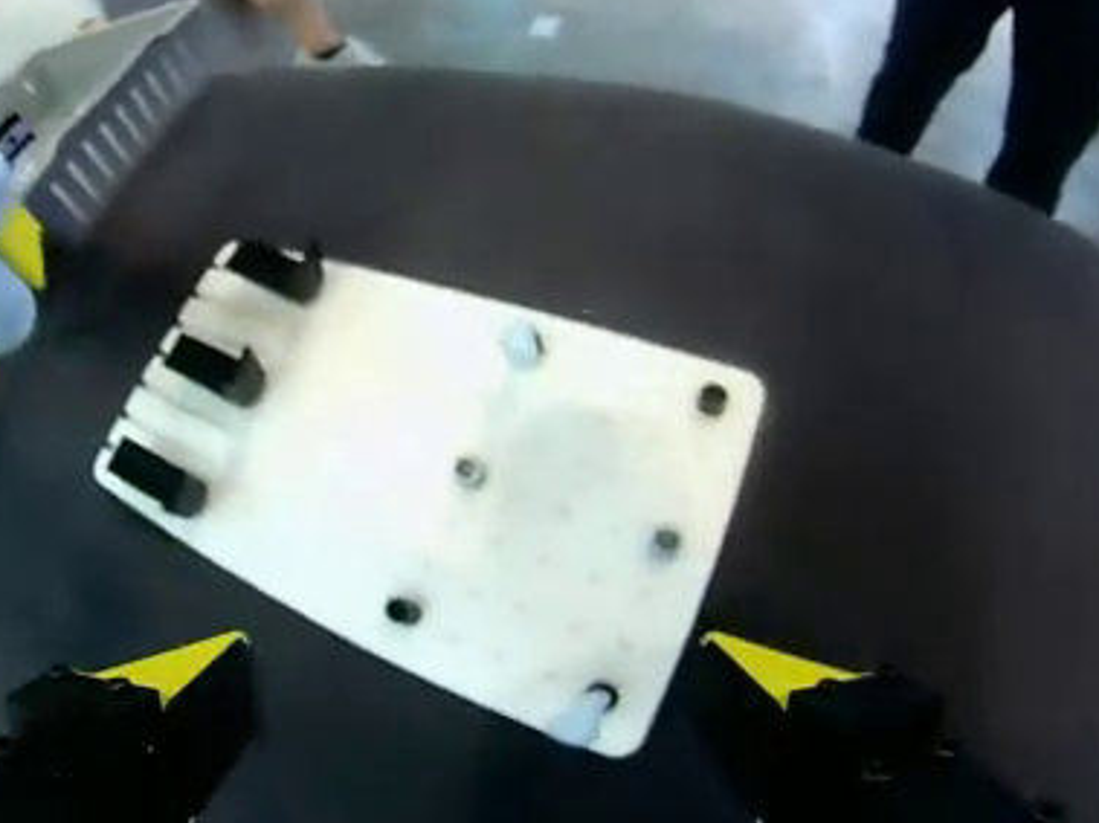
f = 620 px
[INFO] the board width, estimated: 0.159 m
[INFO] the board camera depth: 0.243 m
